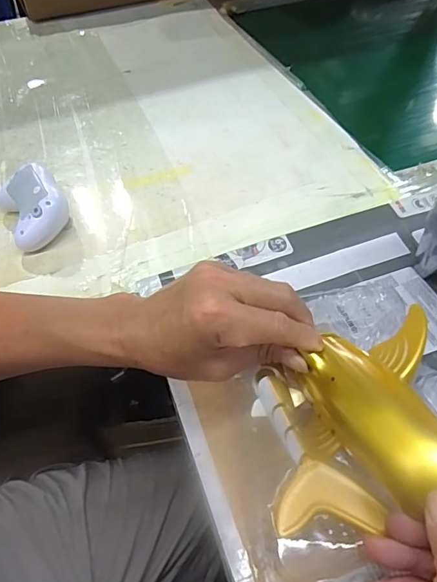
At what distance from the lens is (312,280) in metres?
0.468

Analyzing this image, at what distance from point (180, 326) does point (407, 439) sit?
0.148 m

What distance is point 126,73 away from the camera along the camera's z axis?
0.769 meters

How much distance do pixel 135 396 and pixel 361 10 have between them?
1.037 meters

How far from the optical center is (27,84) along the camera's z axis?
2.515ft

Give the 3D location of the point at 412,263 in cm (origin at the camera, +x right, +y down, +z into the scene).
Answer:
(20.1, -2.9, 47.7)

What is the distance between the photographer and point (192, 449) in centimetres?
37.3

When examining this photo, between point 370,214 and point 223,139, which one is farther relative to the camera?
point 223,139

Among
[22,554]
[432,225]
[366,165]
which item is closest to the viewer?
[432,225]

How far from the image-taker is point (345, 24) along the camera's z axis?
0.857 meters

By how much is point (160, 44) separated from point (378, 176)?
1.683 feet

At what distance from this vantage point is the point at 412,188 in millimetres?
534

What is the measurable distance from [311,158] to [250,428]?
14.07 inches

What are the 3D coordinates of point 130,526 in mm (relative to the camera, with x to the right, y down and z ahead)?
(-100, 266, 537)

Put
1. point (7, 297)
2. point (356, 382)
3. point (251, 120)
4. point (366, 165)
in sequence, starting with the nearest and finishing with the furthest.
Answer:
point (356, 382)
point (7, 297)
point (366, 165)
point (251, 120)

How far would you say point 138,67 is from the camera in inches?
30.75

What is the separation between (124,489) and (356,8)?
1126 millimetres

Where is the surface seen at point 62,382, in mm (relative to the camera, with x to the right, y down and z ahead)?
(-334, 195, 981)

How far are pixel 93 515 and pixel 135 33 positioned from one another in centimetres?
81.8

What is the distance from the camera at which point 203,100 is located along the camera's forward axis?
2.310ft

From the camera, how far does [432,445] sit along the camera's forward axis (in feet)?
0.872

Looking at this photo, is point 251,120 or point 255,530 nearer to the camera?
point 255,530

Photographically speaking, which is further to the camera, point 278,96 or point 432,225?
point 278,96
